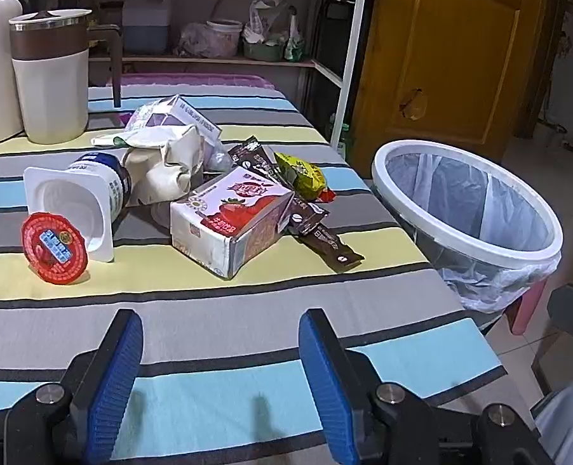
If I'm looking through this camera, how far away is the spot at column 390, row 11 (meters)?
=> It's 1.111 m away.
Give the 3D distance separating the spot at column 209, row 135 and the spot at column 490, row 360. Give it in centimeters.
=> About 26.3 cm apart.
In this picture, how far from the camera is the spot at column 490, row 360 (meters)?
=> 0.222 m.
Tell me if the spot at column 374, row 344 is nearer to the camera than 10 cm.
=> No
